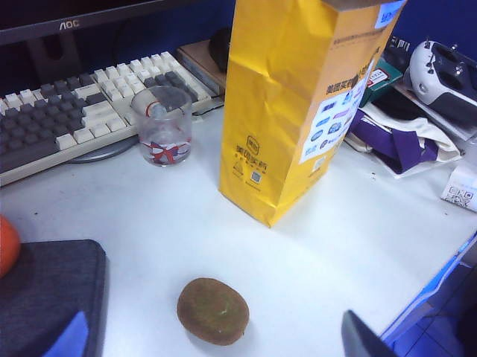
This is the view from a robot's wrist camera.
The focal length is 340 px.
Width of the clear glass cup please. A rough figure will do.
0.07 meters
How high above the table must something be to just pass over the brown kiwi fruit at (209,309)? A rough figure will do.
0.05 meters
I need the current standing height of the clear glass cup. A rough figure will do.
0.09 meters
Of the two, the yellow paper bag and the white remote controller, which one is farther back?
the white remote controller
